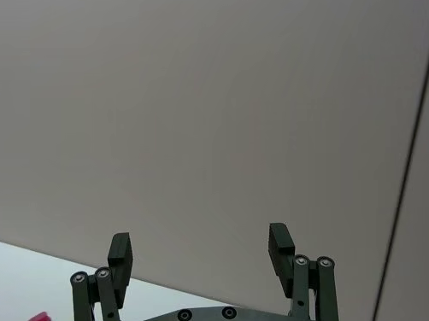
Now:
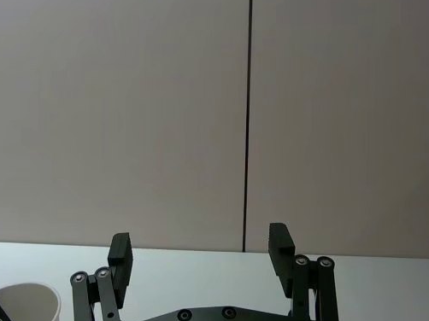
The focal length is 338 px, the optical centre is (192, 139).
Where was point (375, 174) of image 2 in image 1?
out of view
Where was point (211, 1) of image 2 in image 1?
[388, 13]
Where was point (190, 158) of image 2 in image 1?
[322, 210]
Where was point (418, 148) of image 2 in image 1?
out of view
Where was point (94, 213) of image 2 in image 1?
[188, 256]
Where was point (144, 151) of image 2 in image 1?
[264, 192]
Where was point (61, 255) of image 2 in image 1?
[144, 300]
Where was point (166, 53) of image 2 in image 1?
[314, 75]
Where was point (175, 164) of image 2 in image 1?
[301, 214]
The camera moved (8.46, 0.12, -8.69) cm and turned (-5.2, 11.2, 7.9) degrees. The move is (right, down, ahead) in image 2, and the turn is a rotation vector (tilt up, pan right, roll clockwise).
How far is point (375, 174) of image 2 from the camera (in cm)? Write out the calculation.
Same point in image 1: out of view, so can't triangulate
Depth by eye: about 49.0 cm
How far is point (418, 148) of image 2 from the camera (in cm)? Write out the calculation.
Same point in image 1: out of view, so can't triangulate
Depth by eye: about 47.2 cm
